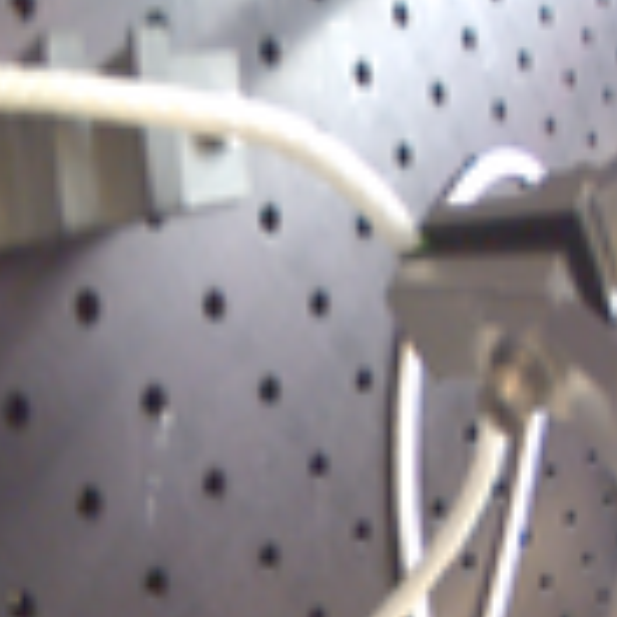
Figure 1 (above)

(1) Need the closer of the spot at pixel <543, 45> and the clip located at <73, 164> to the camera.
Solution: clip located at <73, 164>
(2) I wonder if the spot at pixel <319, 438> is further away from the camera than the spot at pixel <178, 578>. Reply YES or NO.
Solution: YES
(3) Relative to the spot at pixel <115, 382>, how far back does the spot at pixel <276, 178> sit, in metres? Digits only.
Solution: 0.028
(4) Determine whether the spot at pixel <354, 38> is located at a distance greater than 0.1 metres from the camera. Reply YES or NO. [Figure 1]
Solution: YES
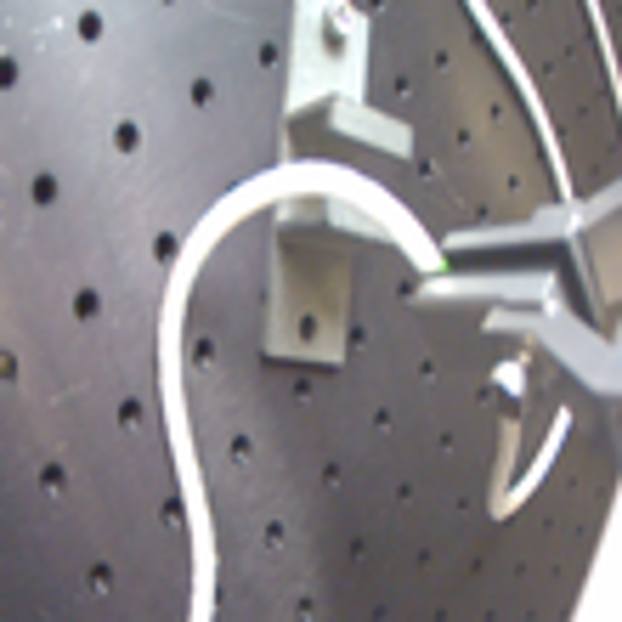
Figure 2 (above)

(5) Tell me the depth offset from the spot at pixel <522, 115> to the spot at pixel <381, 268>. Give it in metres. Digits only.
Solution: -0.047
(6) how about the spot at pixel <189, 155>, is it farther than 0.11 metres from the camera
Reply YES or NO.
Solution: YES
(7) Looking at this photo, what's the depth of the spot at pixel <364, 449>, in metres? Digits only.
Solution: 0.195
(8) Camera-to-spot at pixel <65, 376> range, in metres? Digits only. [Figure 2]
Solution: 0.139
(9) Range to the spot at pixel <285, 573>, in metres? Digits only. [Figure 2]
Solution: 0.178
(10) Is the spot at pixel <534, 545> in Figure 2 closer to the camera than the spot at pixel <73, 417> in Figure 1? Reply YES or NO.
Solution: NO
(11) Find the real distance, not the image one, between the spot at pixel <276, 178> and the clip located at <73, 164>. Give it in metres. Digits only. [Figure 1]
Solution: 0.074
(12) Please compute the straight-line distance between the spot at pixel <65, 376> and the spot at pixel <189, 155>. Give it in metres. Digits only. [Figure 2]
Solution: 0.055
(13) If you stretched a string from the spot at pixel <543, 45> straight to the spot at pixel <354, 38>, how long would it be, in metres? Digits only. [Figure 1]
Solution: 0.105
